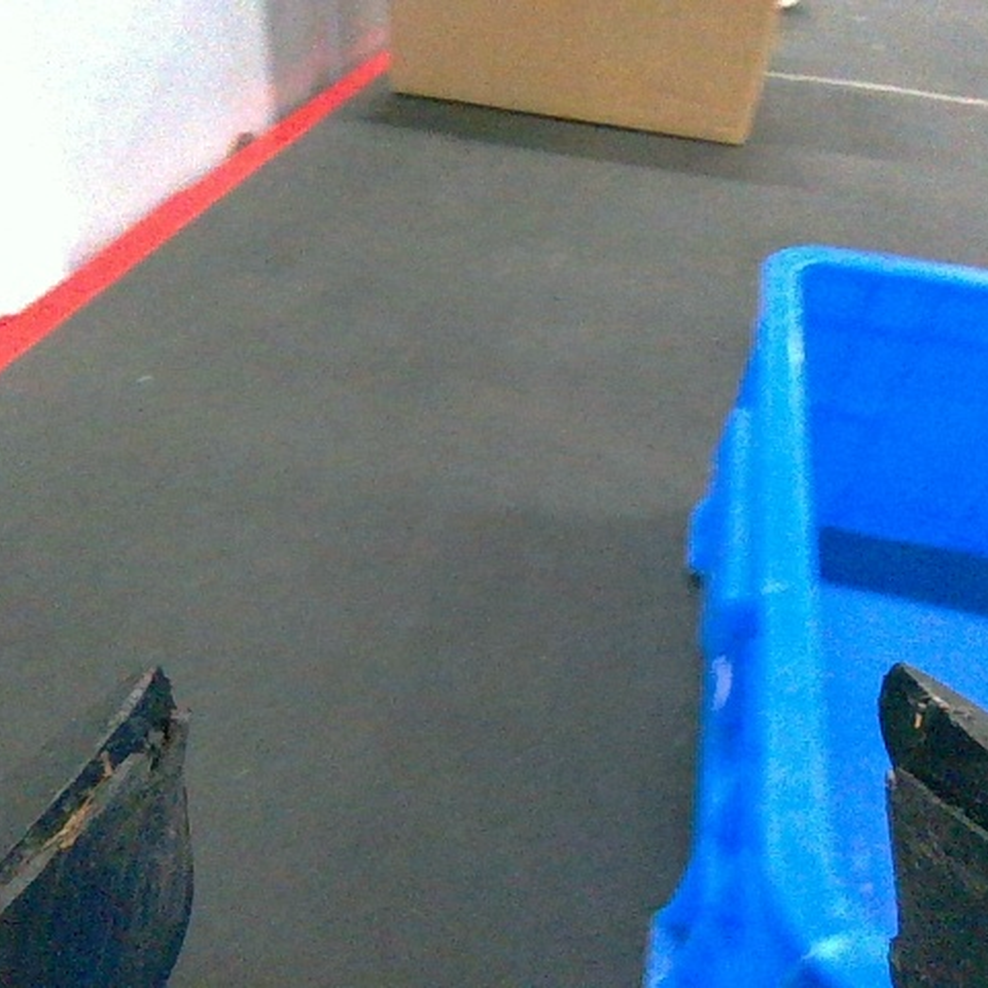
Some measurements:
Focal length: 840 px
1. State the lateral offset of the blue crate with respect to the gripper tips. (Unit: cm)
It comes to 23.2 cm right.
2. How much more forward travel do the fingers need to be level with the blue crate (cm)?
About 31.4 cm along the axis.
